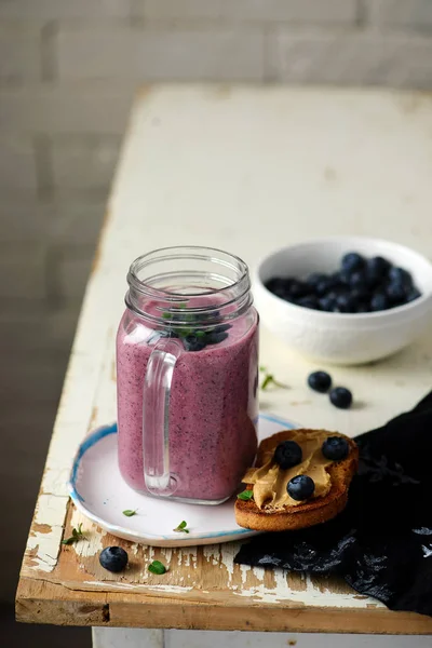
Give me the range from the camera to the toasted bread slice.
Answer: Maybe 783 millimeters.
Camera-wise, the spot at (297,395) or the glass mason jar, which is closer?
Answer: The glass mason jar is in front.
Which of the two, the white plate near (150,513) or the spot at (323,413), is further from the camera?
Answer: Farther: the spot at (323,413)
